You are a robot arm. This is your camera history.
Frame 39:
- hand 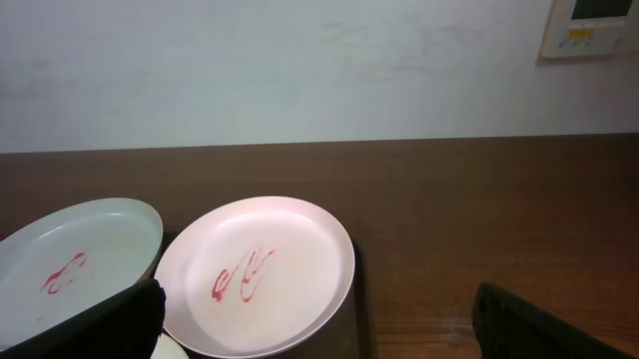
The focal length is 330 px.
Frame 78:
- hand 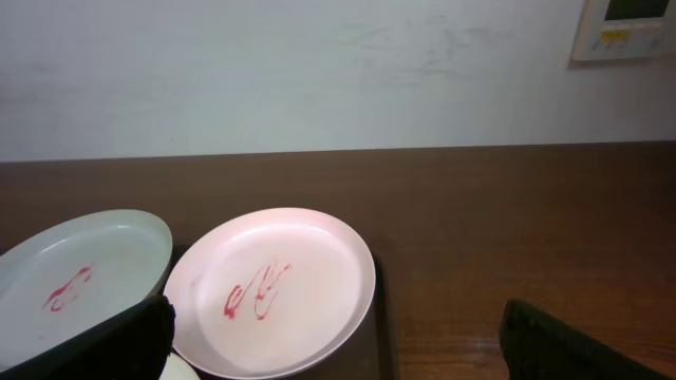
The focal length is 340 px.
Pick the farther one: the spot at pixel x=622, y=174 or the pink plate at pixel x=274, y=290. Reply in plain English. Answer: From the camera's viewpoint, the farther of the spot at pixel x=622, y=174 and the pink plate at pixel x=274, y=290 is the spot at pixel x=622, y=174.
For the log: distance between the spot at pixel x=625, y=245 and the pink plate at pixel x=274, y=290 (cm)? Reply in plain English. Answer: The distance of the spot at pixel x=625, y=245 from the pink plate at pixel x=274, y=290 is about 37.8 cm.
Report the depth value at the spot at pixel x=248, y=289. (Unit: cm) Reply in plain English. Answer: The estimated depth of the spot at pixel x=248, y=289 from the camera is 32.1 cm.
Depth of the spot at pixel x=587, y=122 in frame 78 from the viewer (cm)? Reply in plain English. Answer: In camera coordinates, the spot at pixel x=587, y=122 in frame 78 has a depth of 59.7 cm.
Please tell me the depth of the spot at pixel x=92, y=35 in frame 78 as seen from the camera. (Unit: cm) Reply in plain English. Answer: The spot at pixel x=92, y=35 in frame 78 appears at a camera distance of 56.2 cm.
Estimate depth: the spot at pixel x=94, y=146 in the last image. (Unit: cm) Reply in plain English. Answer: Judging by eye, the spot at pixel x=94, y=146 in the last image is 66.0 cm from the camera.
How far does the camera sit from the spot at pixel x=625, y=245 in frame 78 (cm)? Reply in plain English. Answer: The photo places the spot at pixel x=625, y=245 in frame 78 at a depth of 36.9 cm.
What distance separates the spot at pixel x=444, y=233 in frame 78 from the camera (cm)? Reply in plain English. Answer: The camera sees the spot at pixel x=444, y=233 in frame 78 at a depth of 40.5 cm.
